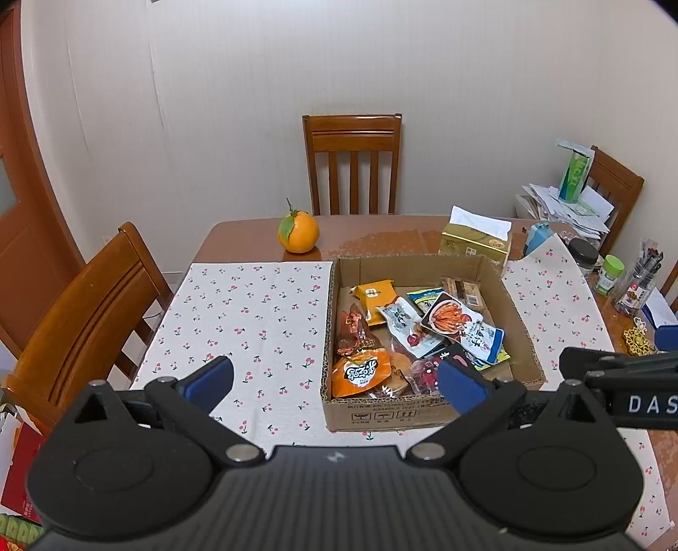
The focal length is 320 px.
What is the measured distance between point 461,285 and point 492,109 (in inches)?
41.95

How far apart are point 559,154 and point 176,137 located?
1.799m

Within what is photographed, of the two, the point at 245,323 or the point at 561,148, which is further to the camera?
the point at 561,148

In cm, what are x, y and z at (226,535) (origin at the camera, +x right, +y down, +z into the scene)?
(-1.7, 4.0, 3.6)

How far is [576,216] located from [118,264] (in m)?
1.444

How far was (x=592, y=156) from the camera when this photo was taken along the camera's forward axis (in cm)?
90.2

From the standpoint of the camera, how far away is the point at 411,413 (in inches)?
12.15

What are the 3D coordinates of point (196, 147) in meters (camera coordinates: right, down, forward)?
(-0.620, -0.613, 1.222)

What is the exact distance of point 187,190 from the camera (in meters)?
1.359

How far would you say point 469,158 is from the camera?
1.230m

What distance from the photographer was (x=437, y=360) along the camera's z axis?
1.137 feet

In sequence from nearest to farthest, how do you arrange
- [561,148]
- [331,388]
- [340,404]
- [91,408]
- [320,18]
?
[91,408] → [340,404] → [331,388] → [320,18] → [561,148]

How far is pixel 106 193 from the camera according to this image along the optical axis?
4.412 feet

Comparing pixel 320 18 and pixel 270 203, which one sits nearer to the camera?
pixel 320 18

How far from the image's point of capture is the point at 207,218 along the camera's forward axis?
4.789 feet

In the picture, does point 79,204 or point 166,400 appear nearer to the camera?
point 166,400

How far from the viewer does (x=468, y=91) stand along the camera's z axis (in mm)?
1036

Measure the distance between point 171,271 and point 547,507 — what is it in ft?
6.376

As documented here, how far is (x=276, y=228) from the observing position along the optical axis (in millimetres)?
694

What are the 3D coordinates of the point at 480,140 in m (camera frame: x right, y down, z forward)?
(0.634, -0.627, 1.172)

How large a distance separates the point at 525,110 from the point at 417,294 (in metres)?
1.195

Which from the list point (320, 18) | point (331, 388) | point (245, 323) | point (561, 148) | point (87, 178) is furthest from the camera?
point (87, 178)

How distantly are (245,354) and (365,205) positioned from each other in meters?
1.035
